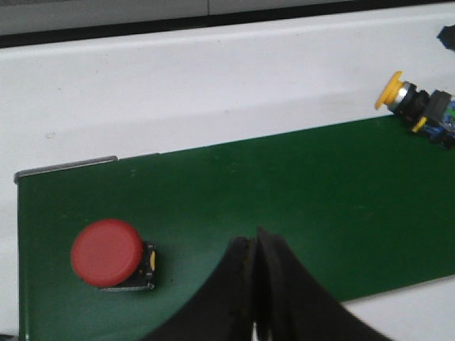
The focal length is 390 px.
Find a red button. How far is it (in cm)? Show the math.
Pixel: (106, 254)
Edge pixels: (80, 231), (132, 273)
Apparent size = √((132 - 80)² + (273 - 231)²) = 67 px
Physical size ≈ 4.0 cm
Depth = focal length · physical size / apparent size = 390 · 4.0 / 67 = 23.3 cm
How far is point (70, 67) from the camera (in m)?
0.423
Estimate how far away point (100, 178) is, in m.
0.310
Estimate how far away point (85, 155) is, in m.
0.386
